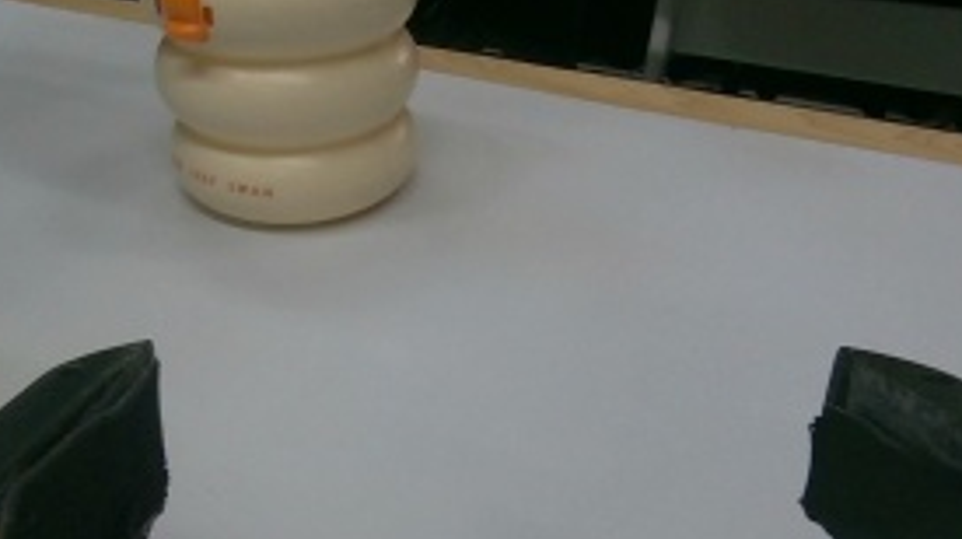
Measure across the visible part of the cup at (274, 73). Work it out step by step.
Real size ≈ 9.5 cm
Opposite edges: (155, 73), (414, 73)
Size in pixels = 414 - 155 = 259 px
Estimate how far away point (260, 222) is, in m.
0.305
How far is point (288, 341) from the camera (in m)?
0.248
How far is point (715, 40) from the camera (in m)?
1.571
